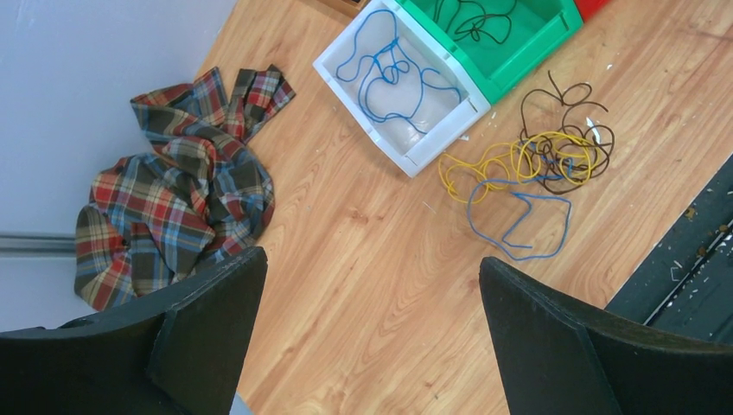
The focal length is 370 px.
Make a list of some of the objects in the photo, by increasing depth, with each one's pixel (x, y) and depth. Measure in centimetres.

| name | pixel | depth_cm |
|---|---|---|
| yellow cord | [576, 156] | 36.6 |
| black cord | [553, 181] | 40.5 |
| green bin | [497, 42] | 44.1 |
| black cord | [472, 28] | 45.1 |
| white bin | [412, 98] | 47.9 |
| blue cord | [390, 74] | 49.5 |
| plaid cloth | [150, 221] | 56.8 |

